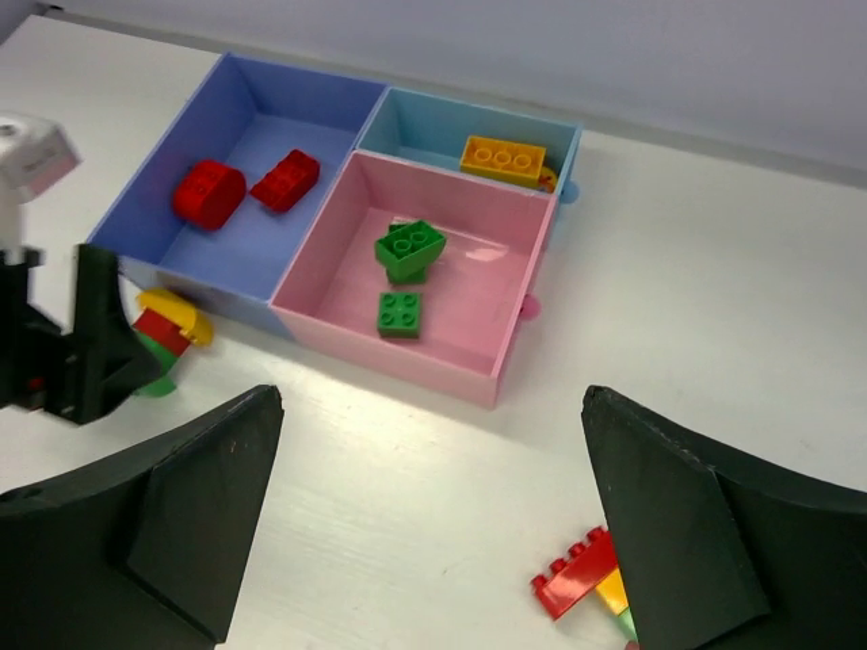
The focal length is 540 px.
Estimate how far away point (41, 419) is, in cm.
42.8
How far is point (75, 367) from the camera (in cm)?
29.6
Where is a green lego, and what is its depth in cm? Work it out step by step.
Position in the image: (398, 321)
Edge pixels: (398, 293), (398, 337)
Size in pixels = 337 - 293 = 44 px
Actual size ≈ 3.5 cm
Depth = focal length * actual size / size in pixels = 540 * 3.5 / 44 = 43.0 cm
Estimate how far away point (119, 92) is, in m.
0.592
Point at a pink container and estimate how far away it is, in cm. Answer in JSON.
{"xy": [495, 224], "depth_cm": 43.7}
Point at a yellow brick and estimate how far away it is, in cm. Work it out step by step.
Position in the image: (504, 161)
Edge pixels: (464, 153), (541, 168)
Size in pixels = sqrt((541 - 464)^2 + (168 - 153)^2) = 78 px
Actual size ≈ 6.4 cm
Depth = focal length * actual size / size in pixels = 540 * 6.4 / 78 = 44.3 cm
